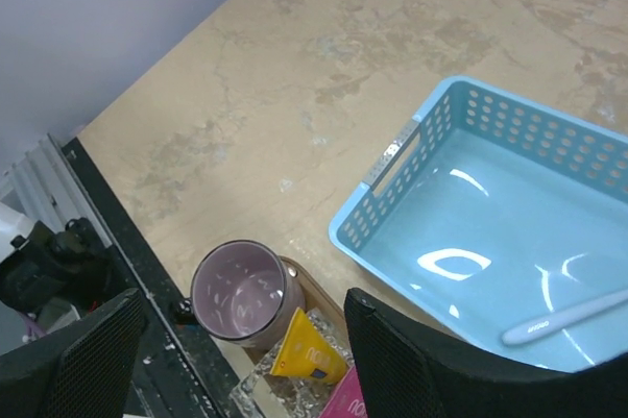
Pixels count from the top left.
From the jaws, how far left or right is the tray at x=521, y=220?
26.9 cm right
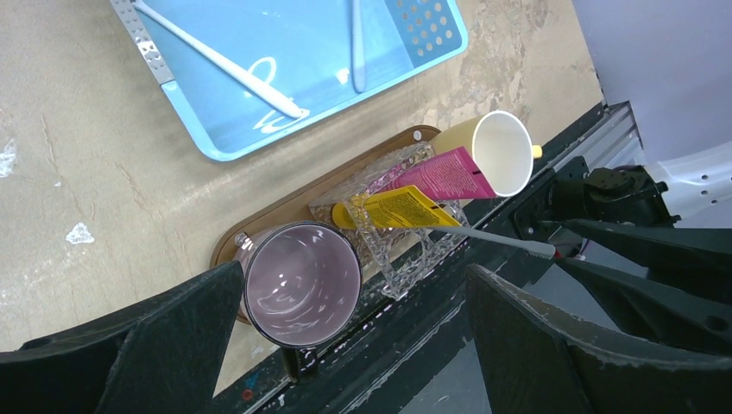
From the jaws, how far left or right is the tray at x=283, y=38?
8.2 cm left
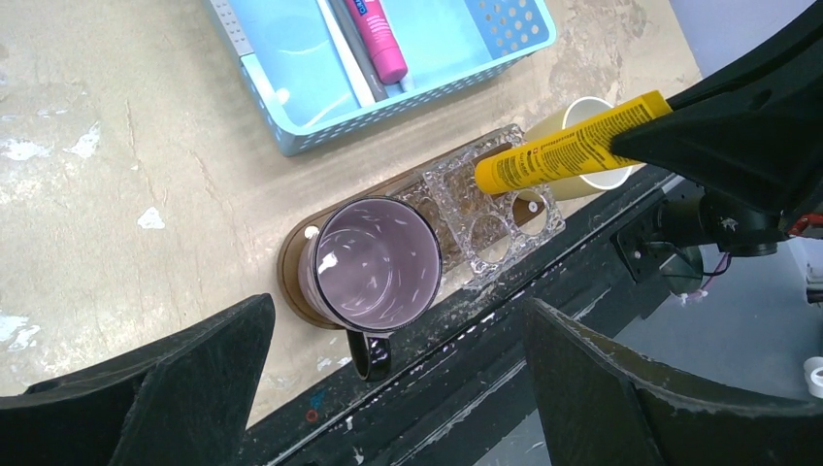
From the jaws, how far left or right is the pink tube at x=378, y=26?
2.8 cm left
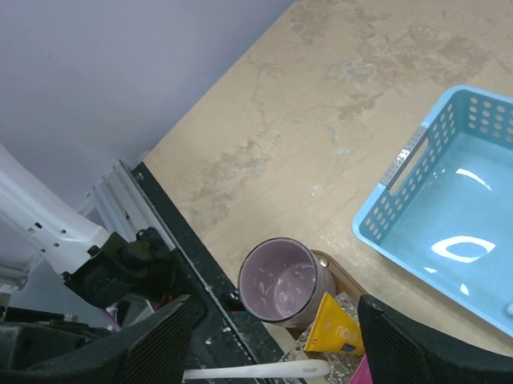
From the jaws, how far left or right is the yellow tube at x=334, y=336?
4.6 cm right
